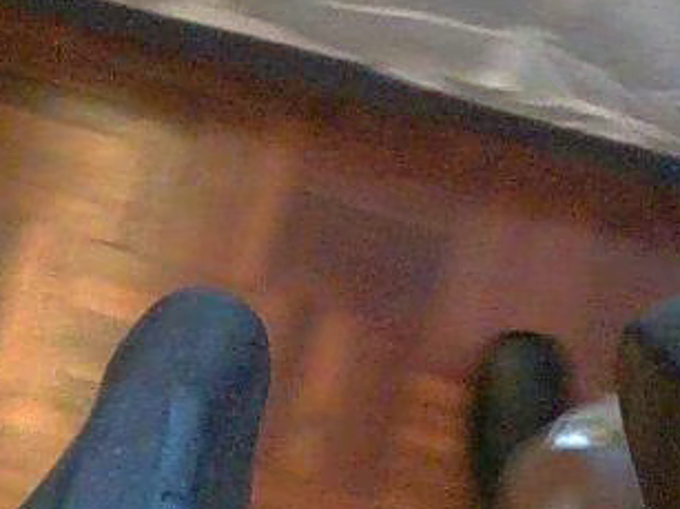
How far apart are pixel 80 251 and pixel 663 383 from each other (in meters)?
0.604

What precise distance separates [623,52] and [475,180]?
298mm

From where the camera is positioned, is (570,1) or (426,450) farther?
(426,450)

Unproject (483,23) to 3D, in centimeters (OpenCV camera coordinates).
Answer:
(5.9, -9.4, 36.9)

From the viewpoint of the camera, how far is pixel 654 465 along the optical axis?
9.7cm

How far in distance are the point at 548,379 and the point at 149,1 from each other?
37.8cm

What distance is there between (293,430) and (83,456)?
59.5 centimetres

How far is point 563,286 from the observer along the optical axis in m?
0.656

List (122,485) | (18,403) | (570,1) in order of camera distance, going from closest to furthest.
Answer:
1. (122,485)
2. (570,1)
3. (18,403)

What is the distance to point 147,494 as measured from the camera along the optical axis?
6.4 centimetres

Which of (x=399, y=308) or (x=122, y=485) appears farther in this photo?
(x=399, y=308)

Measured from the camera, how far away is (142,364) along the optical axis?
0.272 feet

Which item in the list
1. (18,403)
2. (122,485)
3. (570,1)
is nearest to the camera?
(122,485)

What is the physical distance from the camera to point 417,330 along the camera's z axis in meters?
0.657

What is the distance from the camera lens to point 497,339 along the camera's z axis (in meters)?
0.653

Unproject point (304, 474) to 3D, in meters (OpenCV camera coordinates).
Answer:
(-0.025, 0.162, 0.653)

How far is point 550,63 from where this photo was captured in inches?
15.26

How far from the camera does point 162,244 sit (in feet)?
2.154

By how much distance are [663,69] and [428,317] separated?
0.325m

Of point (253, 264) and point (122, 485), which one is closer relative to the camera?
point (122, 485)

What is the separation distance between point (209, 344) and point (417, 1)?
11.88 inches

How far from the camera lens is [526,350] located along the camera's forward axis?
2.098ft

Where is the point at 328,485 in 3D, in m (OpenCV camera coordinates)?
(-0.008, 0.170, 0.651)
